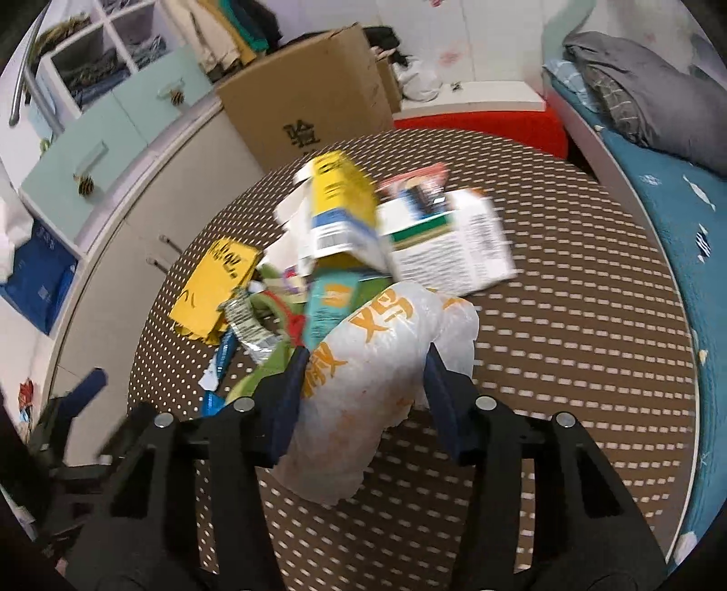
> Range to the cardboard box at (x=309, y=91) (inches)? No need to be exact.
It's about 26 in away.
> Measured from the camera, is the white box at (x=455, y=246) farther than the crumpled white plastic bag at (x=386, y=364)? True or false?
True.
> checking depth order, pixel (x=597, y=184) or the dotted brown counter at (x=568, y=364) nearer the camera?
The dotted brown counter at (x=568, y=364).
> Estimate the camera's range to the teal carton at (x=330, y=305). Measure in inches. No need to be exact.
About 8 in from the camera.
> Estimate, in the real 3D scene, the distance from the crumpled white plastic bag at (x=386, y=364) to the cardboard box at (x=309, y=91). Measure in inches. No need to be exact.
Best guess: 32 in.
> Which lies at the greater depth: the yellow-topped box at (x=339, y=205) or pixel (x=447, y=153)?
Pixel (x=447, y=153).
> Pixel (x=145, y=425) — depth (inches)? No need to be exact.
That's 4 in.
> How far back from the lens is pixel (x=446, y=117) (inches)? No need to be exact.
Maybe 39 in.
